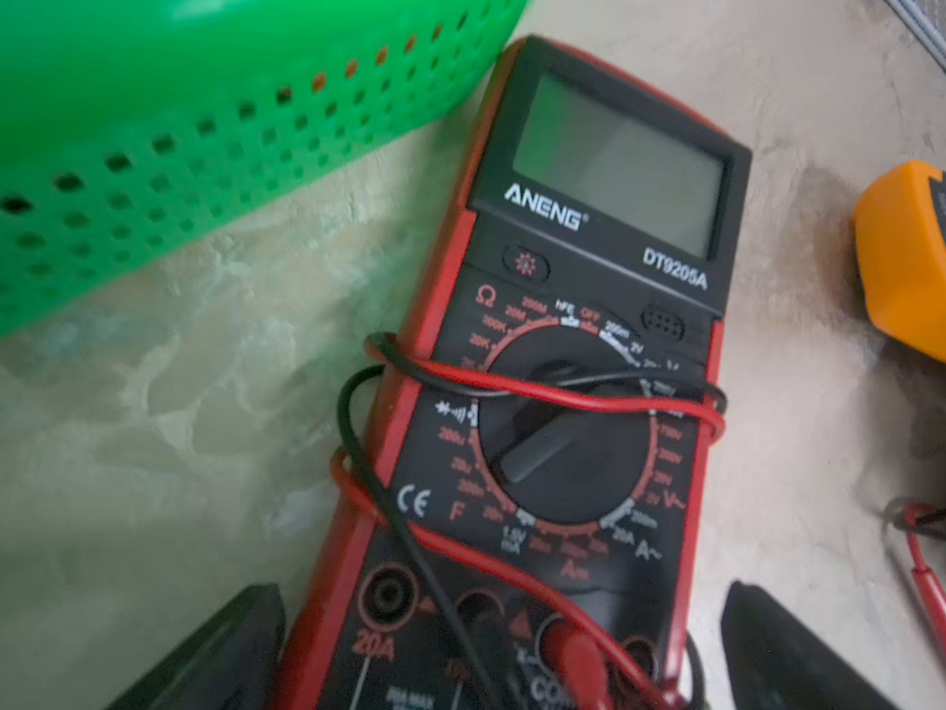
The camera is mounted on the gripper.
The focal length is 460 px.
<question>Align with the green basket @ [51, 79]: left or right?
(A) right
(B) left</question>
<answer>(B) left</answer>
